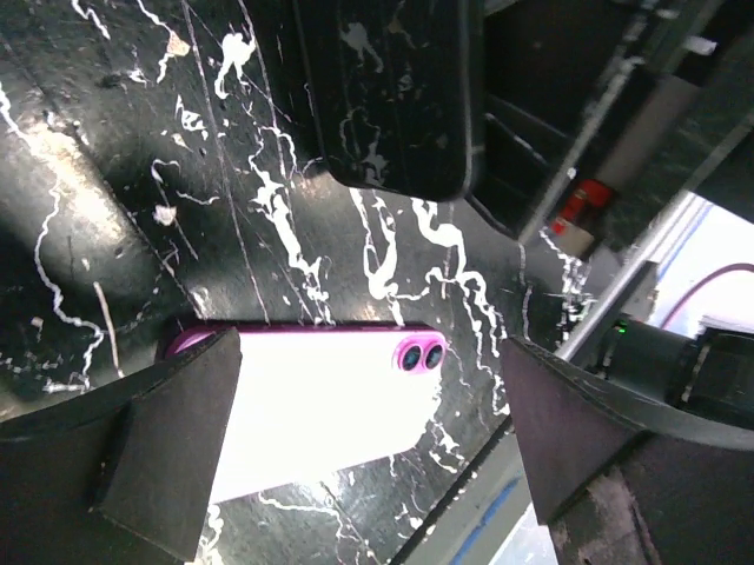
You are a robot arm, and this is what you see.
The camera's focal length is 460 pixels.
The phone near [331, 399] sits 6.5 cm from the gripper's fingertips.
